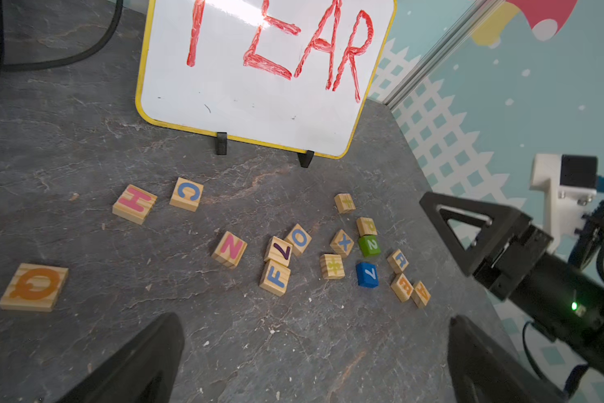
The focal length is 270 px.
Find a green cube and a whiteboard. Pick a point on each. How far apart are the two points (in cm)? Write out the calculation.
Green cube: at (369, 245), depth ≈ 45.5 cm
Whiteboard: at (219, 95), depth ≈ 36.4 cm
Offset across the image ≈ 30.1 cm
Depth offset = 45.5 − 36.4 = 9.1 cm
Straight-line distance = √(offset across the image² + depth offset²) = √(30.1² + 9.1²) = 31.4 cm
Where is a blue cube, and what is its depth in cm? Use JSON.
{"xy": [366, 269], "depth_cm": 42.2}
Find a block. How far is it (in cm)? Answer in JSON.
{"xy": [37, 282], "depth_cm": 21.5}
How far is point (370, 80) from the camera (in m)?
0.498
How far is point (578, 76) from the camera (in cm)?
55.2
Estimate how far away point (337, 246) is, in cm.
41.7
